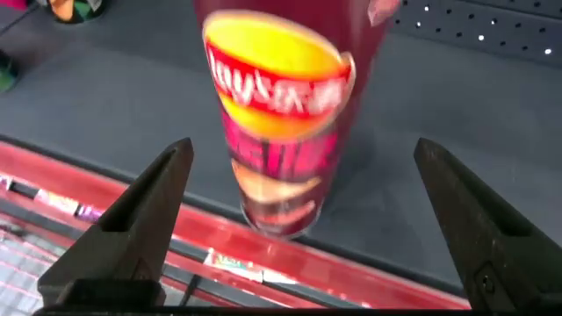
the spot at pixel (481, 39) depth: 34.1cm.
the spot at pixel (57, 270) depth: 6.5cm.
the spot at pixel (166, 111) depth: 28.3cm.
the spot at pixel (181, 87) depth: 30.2cm.
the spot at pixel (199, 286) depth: 94.5cm.
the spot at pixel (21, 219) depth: 101.7cm.
